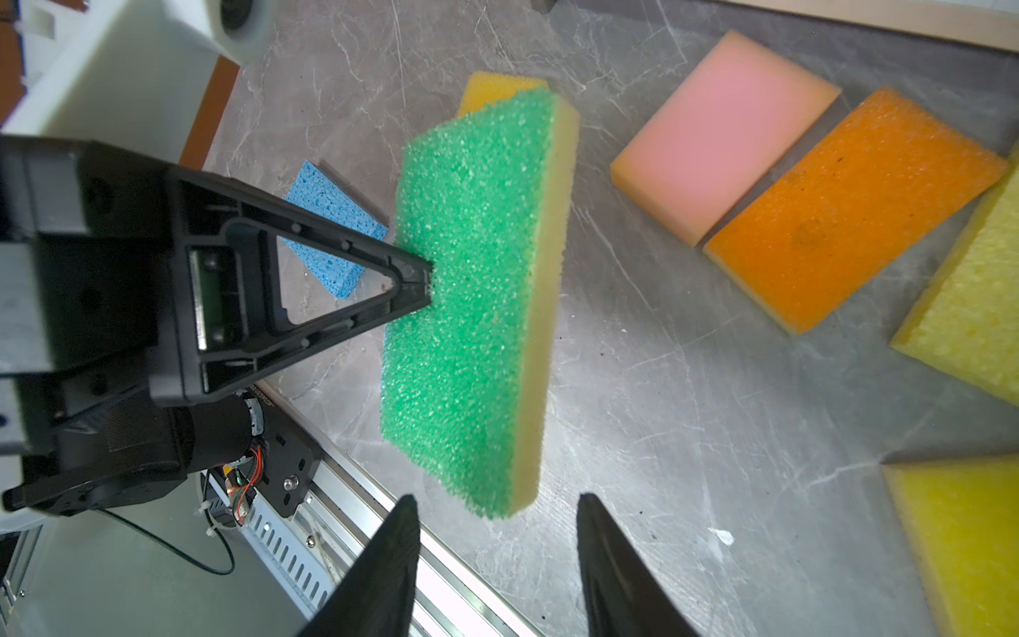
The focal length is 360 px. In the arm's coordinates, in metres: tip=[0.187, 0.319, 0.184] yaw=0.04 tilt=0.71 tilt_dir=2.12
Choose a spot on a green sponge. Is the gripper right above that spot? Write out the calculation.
Green sponge: at (474, 298)
Spot straight below the gripper: (507, 499)
Offset right in the image ≈ -0.011 m
Offset up in the image ≈ 0.056 m
Image right, in the arm's axes = (cos(yaw), sin(yaw)) = (cos(0.04), sin(0.04)) = (0.999, 0.040)
Image up, in the arm's axes = (-sin(yaw), cos(yaw)) = (-0.040, 0.999)
Move = offset right × image right + offset up × image up = -0.011 × (0.999, 0.040) + 0.056 × (-0.040, 0.999) = (-0.013, 0.056) m
New position = tip + move = (0.187, 0.319) + (-0.013, 0.056) = (0.174, 0.375) m
Length of the move = √((-0.013)² + 0.056²) = 0.057 m
Lined up (within 0.02 m)? 0.057 ≥ 0.02, so no
